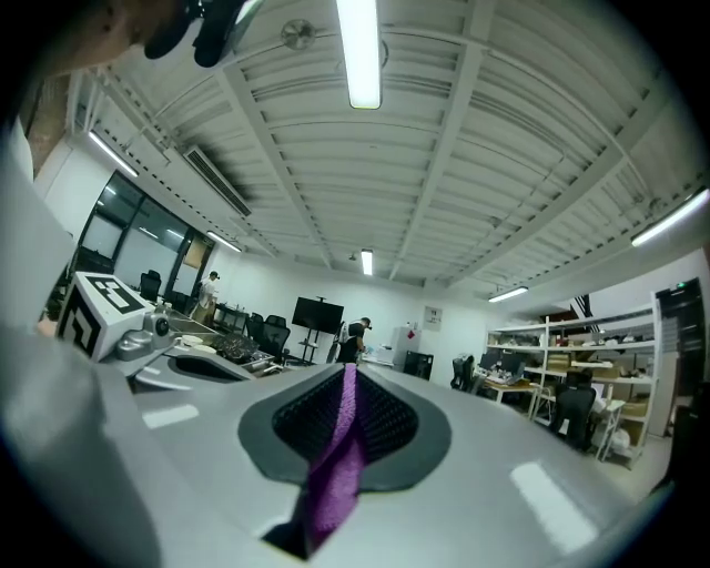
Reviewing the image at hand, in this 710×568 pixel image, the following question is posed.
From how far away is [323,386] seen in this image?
84 mm

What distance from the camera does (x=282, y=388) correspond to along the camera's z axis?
0.217ft

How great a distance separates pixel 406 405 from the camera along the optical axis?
0.189 feet

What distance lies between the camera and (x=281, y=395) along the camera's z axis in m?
0.060

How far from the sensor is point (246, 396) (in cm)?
5.2
